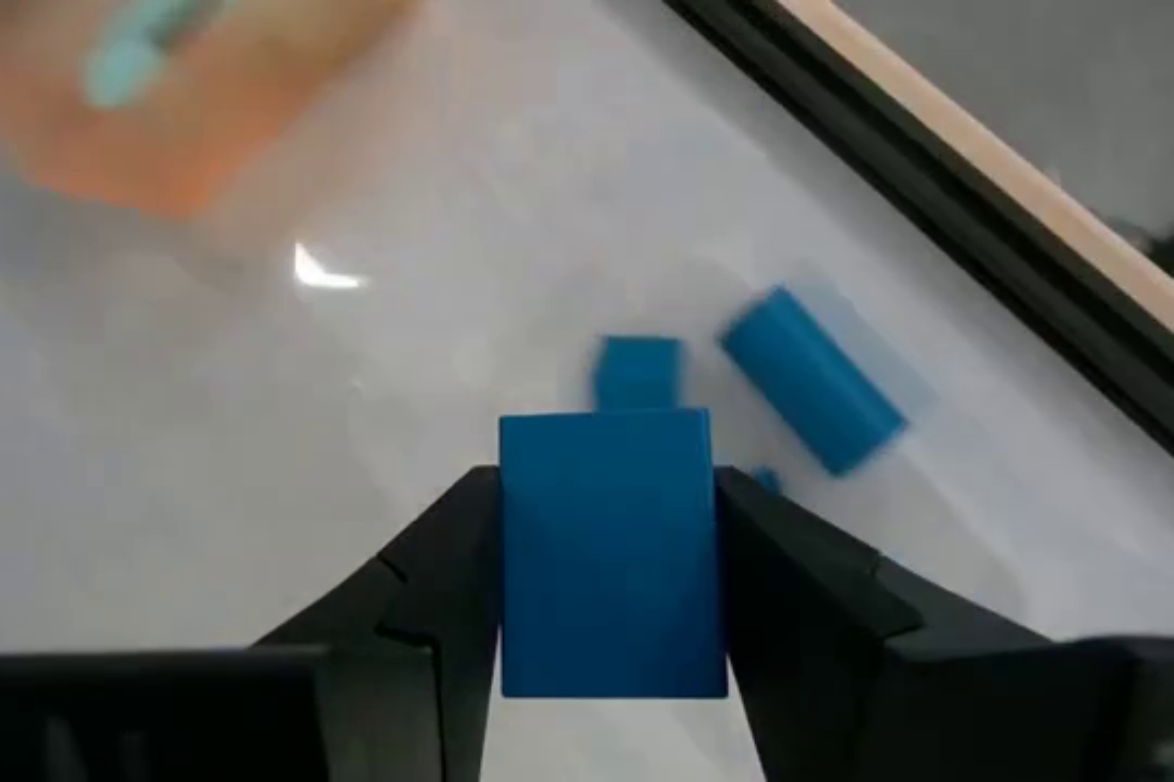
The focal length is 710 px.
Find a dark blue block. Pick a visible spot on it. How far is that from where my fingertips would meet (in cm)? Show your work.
Where the fingertips would meet: at (618, 510), depth ≈ 10.9 cm
Dark blue block: at (612, 583), depth ≈ 9.4 cm
Ahead = object depth − fingertip depth = 9.4 − 10.9 = -1.5 cm
Right of the fingertips ≈ -0.2 cm
Down from the fingertips ≈ 0.7 cm
Total distance = √(ahead² + right² + down²) = √((-1.5)² + (-0.2)² + 0.7²) = 1.7 cm
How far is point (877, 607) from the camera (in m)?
0.065
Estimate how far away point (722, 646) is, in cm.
9.1
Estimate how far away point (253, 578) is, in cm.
30.4
